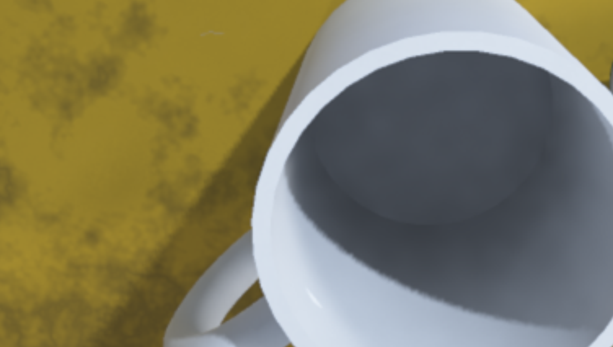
**Could you estimate how far the spot at (150, 2) is from the camera?**
about 10.1 inches

**Estimate the distance that separates the spot at (335, 35) and the mug seen at (436, 212).**
about 2.9 inches

**Camera-to-mug seen at (436, 212) range?**
about 10.4 inches

**Give an estimate of the distance between the spot at (276, 59) and the spot at (405, 48).**
about 4.0 inches

